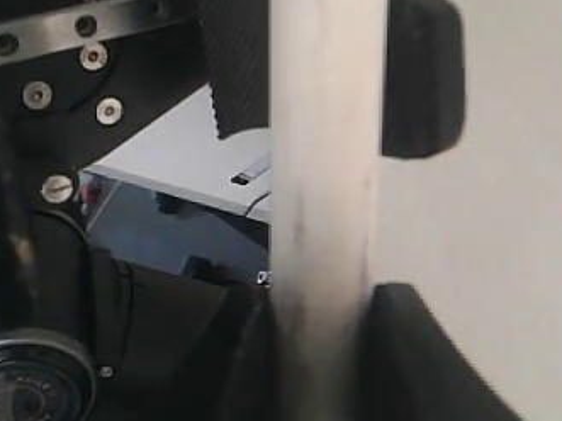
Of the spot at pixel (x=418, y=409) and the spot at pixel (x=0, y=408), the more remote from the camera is the spot at pixel (x=0, y=408).
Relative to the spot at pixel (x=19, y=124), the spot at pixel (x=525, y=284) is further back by 18.0 cm.
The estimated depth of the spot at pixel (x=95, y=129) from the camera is 16.5 cm.
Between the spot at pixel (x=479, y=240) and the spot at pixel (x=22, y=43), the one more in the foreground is the spot at pixel (x=22, y=43).
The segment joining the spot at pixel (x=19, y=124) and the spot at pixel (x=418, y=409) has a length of 10.0 cm.
